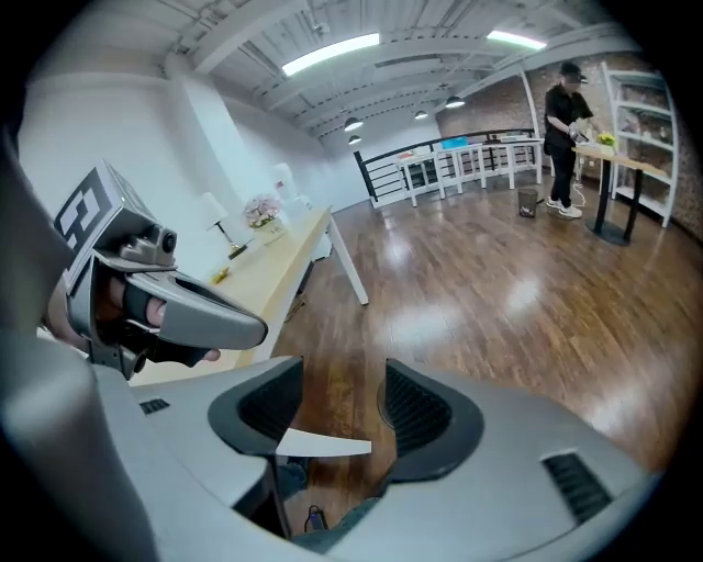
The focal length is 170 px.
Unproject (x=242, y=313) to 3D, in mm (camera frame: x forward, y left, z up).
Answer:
(114, 82, -27)

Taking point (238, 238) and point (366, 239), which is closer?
point (238, 238)

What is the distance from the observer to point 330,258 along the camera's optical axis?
2.16 m

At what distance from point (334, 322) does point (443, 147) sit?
10.266ft

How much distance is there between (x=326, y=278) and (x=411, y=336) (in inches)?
44.50

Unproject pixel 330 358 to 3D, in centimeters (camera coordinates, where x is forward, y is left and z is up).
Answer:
(98.2, 11.5, -50.8)

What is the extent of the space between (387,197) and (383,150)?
3.64 meters

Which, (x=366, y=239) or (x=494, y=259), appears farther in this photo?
(x=366, y=239)

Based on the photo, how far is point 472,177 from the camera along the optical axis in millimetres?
2575

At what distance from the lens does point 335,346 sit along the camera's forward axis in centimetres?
104.1

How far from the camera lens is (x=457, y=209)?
73.58 inches

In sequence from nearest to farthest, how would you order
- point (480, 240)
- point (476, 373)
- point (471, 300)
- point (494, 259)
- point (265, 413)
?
1. point (265, 413)
2. point (476, 373)
3. point (471, 300)
4. point (494, 259)
5. point (480, 240)

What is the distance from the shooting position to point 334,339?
1.09m

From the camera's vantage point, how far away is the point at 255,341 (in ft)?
0.38

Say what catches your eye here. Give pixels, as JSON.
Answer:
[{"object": "person", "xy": [566, 132]}, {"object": "thin white strip", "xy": [324, 444]}]

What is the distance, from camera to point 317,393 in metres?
0.82

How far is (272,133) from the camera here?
254.4 cm

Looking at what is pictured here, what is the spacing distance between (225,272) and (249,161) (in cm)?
151.1
